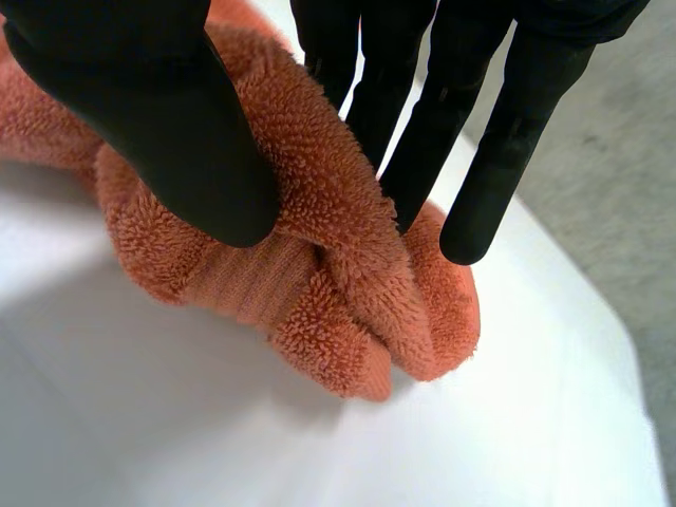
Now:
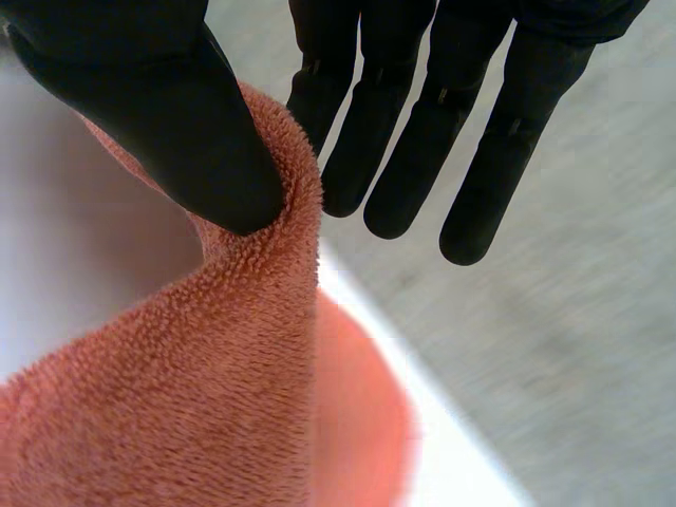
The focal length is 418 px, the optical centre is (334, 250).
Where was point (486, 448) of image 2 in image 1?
[526, 211]
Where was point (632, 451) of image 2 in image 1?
[674, 196]
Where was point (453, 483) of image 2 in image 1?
[509, 232]
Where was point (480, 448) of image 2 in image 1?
[522, 210]
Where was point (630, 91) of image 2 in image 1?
out of view
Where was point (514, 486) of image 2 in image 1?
[551, 241]
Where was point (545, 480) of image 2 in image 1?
[580, 233]
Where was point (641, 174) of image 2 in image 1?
out of view
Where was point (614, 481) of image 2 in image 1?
[648, 225]
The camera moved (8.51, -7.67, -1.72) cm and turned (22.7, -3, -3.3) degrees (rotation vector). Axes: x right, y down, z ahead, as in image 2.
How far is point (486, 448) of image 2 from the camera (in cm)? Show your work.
Match in image 1: (526, 211)
Lens distortion: small
With the camera's turn undone = (526, 211) rotated by (-22.7, 3, 3.3) degrees = (561, 395)
Shift in x = 561 - 486 = 75 px
Pixels from centre = 561 - 334 = 227 px
Depth = (focal length × move right - pixels from centre × move ahead) / shift = (418 × 8.51 - 227 × (-1.72)) / 75 = (3557.18 - (-390.44)) / 75 = 3947.62 / 75 = 52.6 cm
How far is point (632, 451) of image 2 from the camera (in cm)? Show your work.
Match in image 1: (674, 196)
Lens distortion: small
With the camera's turn undone = (674, 196) rotated by (-22.7, 3, 3.3) degrees = (724, 389)
Shift in x = 724 - 632 = 92 px
Pixels from centre = 724 - 334 = 390 px
Depth = (focal length × move right - pixels from centre × move ahead) / shift = (418 × 8.51 - 390 × (-1.72)) / 92 = (3557.18 - (-670.8)) / 92 = 4227.98 / 92 = 46.0 cm
